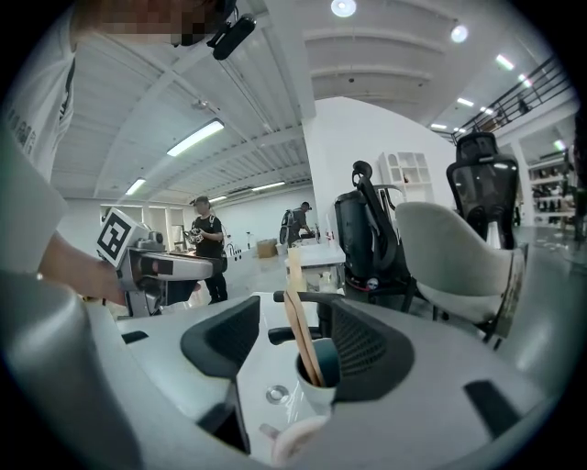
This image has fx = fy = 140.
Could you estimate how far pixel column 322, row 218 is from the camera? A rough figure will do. The camera depth at pixel column 322, row 218 is 1.9 m.
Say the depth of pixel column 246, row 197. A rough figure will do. Seen from the camera, pixel column 246, row 197 lies at a depth of 5.0 m.
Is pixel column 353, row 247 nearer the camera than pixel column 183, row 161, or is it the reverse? Comparing how far pixel column 353, row 247 and pixel column 183, row 161 are from the camera, the nearer is pixel column 353, row 247.
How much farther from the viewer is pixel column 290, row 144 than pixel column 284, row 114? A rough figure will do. In this image, pixel column 290, row 144 is behind pixel column 284, row 114 by roughly 0.9 m.
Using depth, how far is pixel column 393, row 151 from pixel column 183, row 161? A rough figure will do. The distance from pixel column 393, row 151 to pixel column 183, row 161 is 4.4 m.
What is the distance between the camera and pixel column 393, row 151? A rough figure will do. The camera is separated from pixel column 393, row 151 by 2.1 m.
